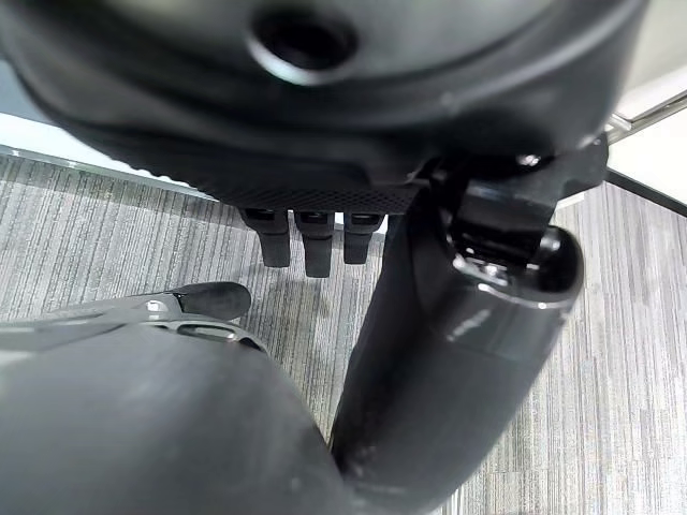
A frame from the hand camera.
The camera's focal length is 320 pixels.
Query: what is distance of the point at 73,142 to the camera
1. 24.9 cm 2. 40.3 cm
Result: 2
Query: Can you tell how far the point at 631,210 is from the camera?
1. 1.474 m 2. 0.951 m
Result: 2
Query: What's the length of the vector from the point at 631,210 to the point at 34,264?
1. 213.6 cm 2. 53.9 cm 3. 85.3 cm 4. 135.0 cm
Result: 4
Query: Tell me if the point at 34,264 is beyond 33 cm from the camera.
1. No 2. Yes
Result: 2
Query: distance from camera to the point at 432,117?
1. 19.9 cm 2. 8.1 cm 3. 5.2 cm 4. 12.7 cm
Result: 3
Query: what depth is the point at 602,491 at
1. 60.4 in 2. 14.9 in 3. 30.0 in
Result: 3
